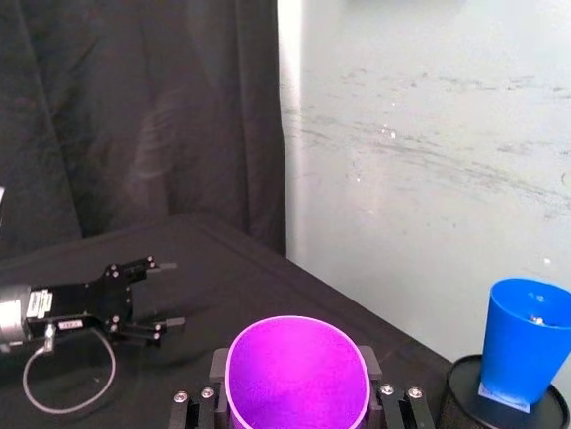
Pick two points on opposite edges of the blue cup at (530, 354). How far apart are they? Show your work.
Real size ≈ 9.4 cm
Edge pixels: (524, 404), (539, 282)
Apparent size = √((539 - 524)² + (404 - 282)²) = 123 px
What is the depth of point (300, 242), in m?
1.147
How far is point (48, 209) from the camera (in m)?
0.742
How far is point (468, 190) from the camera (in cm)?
66.5
